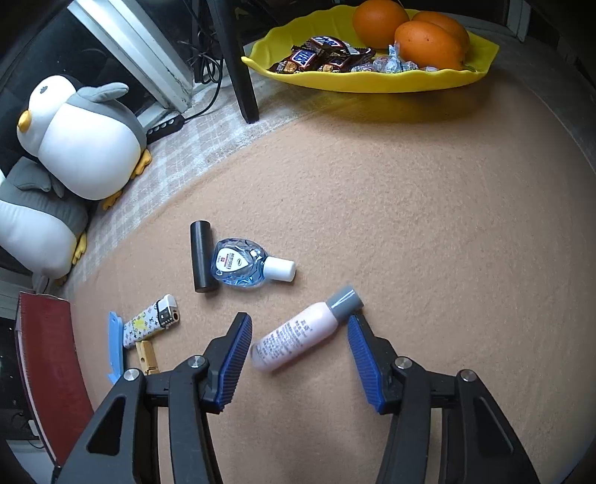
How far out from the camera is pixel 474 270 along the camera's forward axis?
0.118 m

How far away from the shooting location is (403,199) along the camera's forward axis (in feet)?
0.460

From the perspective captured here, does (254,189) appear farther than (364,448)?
Yes

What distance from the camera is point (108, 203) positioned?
229mm

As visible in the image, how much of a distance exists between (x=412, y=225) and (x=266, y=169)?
116 millimetres

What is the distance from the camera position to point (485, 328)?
107mm

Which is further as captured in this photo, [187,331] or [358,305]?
[187,331]

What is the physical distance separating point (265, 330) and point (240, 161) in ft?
0.458

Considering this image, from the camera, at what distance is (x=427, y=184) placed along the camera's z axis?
138 mm

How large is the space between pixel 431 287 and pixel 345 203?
7.8 cm

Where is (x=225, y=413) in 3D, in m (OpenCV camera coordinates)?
(-0.054, 0.113, 0.134)

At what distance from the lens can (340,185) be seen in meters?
0.153

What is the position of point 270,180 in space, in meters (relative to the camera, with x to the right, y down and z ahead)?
(-0.022, -0.059, 0.168)

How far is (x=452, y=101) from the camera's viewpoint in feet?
0.484

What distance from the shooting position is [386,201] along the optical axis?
14.3 cm

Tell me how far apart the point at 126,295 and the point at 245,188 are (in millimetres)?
161

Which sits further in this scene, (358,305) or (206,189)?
(206,189)
